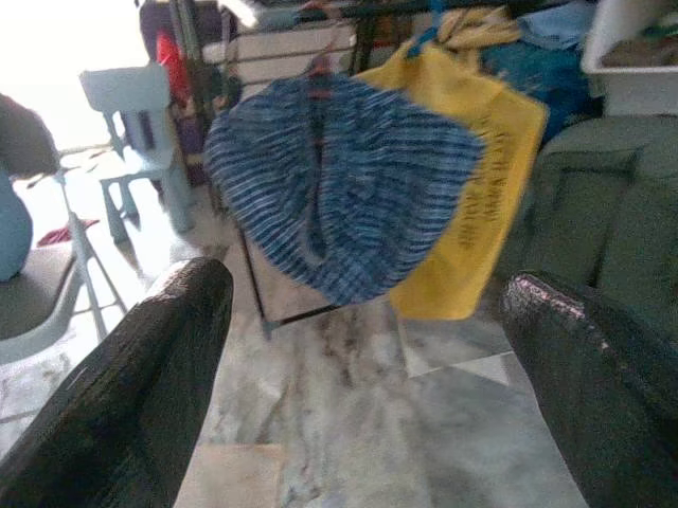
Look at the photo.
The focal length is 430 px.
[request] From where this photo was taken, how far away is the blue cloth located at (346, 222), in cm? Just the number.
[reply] 68.1
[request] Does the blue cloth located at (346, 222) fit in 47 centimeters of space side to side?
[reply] yes
